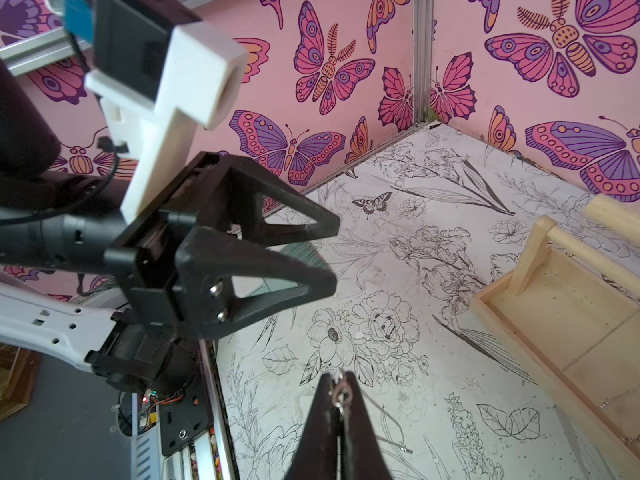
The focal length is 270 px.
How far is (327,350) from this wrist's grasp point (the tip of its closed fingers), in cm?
34.5

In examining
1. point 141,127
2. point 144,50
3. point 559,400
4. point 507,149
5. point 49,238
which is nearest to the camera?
point 144,50

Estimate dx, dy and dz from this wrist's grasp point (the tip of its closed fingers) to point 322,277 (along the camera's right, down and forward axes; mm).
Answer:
(-5, -30, 53)

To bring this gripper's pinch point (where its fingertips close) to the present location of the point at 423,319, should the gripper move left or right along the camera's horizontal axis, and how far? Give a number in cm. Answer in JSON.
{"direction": "right", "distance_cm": 15.4}

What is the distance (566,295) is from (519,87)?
0.396 m

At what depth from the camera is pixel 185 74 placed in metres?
0.103

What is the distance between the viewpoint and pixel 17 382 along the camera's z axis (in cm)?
50.5

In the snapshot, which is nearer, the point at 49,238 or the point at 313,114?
the point at 49,238

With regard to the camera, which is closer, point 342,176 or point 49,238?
point 49,238

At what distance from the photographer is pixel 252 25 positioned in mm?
496

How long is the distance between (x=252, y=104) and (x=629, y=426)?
72.2 cm

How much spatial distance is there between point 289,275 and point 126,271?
71mm

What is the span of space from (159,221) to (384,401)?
34.7 centimetres

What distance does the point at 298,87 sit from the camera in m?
0.592

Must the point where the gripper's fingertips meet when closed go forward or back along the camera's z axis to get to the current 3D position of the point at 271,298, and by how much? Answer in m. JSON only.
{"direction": "forward", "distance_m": 0.065}

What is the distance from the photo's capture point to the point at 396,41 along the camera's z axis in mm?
631

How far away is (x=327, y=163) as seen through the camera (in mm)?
742

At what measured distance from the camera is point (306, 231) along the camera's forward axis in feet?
0.645

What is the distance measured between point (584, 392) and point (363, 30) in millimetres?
697

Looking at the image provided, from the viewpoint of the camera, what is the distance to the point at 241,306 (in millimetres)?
163

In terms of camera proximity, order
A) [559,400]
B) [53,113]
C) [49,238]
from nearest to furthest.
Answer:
[49,238], [559,400], [53,113]

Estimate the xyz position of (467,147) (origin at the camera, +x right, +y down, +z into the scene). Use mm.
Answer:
(353, -207, 619)

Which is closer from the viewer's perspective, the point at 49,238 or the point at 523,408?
the point at 49,238

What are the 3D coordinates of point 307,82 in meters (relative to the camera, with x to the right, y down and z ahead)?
(-0.026, -0.326, 0.595)

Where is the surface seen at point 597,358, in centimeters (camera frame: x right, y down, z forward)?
(34.8, 13.8, 31.9)

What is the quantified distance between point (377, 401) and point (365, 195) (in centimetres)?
38.9

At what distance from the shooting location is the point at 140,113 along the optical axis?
4.39 inches
